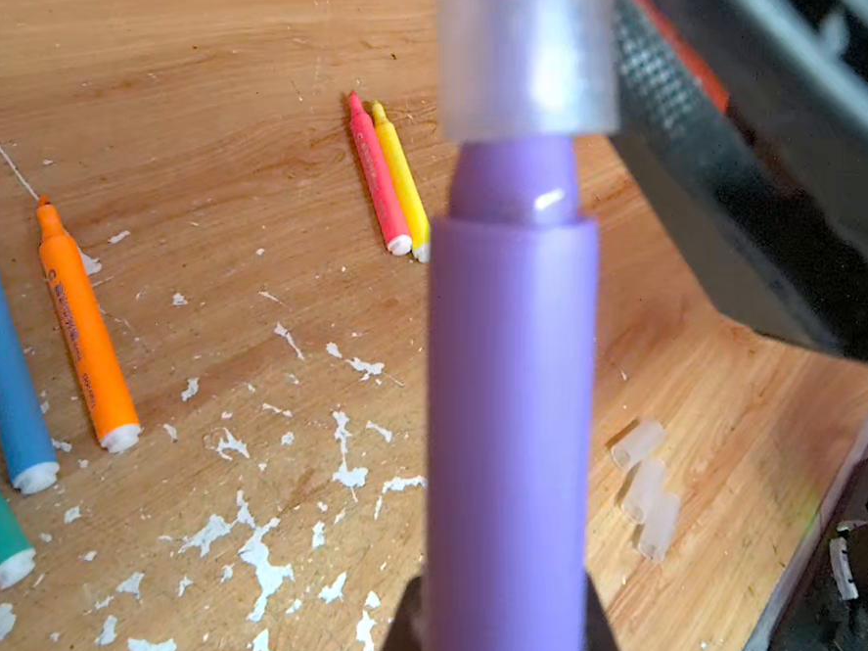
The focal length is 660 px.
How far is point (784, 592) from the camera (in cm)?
40.7
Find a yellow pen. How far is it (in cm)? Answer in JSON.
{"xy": [386, 130], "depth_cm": 44.6}
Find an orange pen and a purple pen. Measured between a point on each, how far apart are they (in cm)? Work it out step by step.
Orange pen: at (79, 314), depth ≈ 29.1 cm
Purple pen: at (516, 628), depth ≈ 5.5 cm
Offset across the image ≈ 18.2 cm
Depth offset = 29.1 - 5.5 = 23.6 cm
Total distance = sqrt(offset across the image^2 + depth offset^2) = sqrt(18.2^2 + 23.6^2) = 29.8 cm
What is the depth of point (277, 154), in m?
0.408
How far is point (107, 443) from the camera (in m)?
0.275
